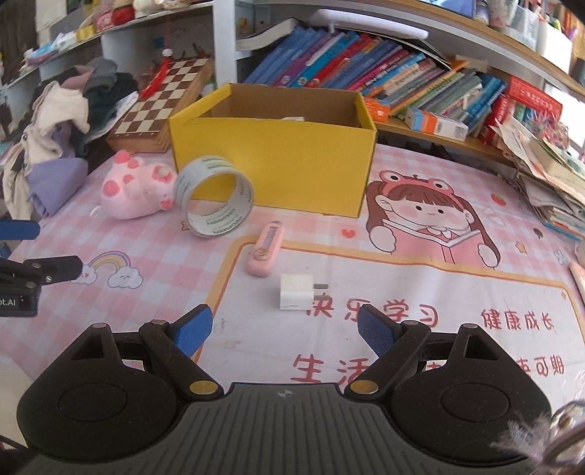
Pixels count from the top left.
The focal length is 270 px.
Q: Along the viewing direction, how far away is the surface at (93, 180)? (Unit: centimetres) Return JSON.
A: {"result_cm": 41.0}
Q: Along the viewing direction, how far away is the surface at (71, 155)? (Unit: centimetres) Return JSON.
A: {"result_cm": 40.3}
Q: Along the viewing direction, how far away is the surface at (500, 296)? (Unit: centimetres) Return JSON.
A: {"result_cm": 24.7}
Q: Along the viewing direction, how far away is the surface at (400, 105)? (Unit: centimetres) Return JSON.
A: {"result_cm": 52.5}
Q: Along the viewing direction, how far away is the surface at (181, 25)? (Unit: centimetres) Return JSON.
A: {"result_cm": 63.9}
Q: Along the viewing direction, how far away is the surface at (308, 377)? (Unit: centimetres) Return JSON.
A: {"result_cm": 19.5}
